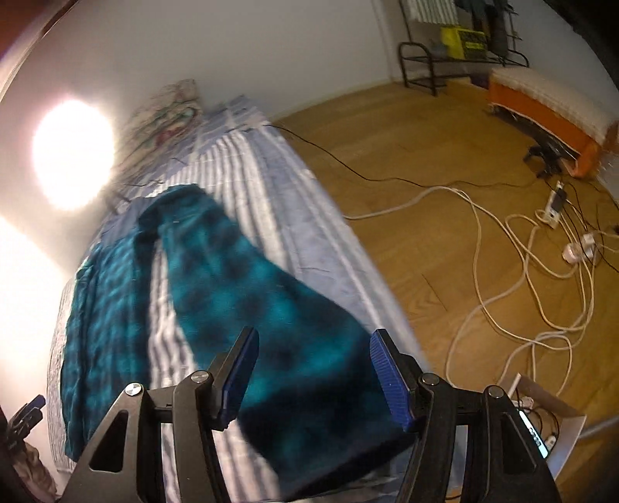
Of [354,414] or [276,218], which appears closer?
[354,414]

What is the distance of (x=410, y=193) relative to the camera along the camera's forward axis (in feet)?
2.230

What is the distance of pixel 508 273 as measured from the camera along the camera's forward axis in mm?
436

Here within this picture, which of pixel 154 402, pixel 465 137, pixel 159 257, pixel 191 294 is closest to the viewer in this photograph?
pixel 154 402

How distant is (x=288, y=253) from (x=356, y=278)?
3.08 inches

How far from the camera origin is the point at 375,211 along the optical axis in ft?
2.238

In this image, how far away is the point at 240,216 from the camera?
0.311 metres

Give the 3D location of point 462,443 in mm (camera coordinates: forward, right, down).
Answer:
(113, 116, 131)

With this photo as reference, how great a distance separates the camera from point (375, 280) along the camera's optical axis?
0.695ft

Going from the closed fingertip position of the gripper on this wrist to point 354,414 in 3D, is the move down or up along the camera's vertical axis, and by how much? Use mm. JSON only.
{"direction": "down", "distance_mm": 64}

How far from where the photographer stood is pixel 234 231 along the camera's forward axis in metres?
0.267

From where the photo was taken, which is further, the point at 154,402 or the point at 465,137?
the point at 465,137

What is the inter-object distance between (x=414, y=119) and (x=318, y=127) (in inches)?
20.89

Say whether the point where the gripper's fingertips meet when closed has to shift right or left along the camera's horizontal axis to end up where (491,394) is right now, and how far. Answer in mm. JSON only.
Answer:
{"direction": "right", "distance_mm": 64}

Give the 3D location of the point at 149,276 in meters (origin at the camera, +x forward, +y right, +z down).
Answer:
(0.318, -0.249, 0.015)

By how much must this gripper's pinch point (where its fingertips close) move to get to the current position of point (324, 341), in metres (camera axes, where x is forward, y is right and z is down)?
(0.041, 0.011, 0.018)

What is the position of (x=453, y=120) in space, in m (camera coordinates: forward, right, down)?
(0.877, 0.742, -0.749)

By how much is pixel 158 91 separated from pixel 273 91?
0.838m

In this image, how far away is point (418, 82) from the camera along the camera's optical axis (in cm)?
122.9

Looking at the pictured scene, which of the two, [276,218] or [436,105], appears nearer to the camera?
[276,218]

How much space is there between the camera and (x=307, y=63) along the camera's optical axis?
1236mm

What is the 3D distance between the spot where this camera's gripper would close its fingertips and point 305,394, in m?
0.057

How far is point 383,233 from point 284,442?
58.1cm

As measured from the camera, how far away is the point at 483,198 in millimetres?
578

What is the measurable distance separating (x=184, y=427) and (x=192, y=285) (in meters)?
0.216

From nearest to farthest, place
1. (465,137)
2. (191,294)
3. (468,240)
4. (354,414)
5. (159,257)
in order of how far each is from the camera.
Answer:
(354,414)
(191,294)
(159,257)
(468,240)
(465,137)
